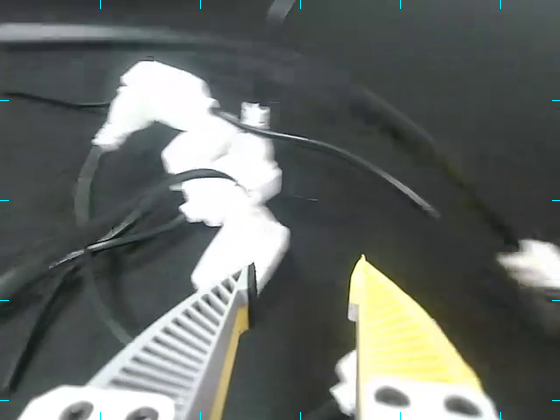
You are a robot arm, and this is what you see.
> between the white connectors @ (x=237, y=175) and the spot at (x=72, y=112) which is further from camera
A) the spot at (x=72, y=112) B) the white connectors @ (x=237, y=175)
A)
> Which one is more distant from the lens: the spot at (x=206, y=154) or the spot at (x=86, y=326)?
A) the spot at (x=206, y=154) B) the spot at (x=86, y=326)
A)
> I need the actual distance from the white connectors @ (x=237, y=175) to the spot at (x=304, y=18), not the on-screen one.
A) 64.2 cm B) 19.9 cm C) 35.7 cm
B)
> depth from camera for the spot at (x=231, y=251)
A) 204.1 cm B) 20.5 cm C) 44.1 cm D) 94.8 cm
B)
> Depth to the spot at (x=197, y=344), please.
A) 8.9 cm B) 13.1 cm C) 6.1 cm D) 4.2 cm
A)
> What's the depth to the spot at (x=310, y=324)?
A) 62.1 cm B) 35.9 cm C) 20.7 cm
C)
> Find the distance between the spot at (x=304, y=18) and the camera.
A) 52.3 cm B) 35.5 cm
B)
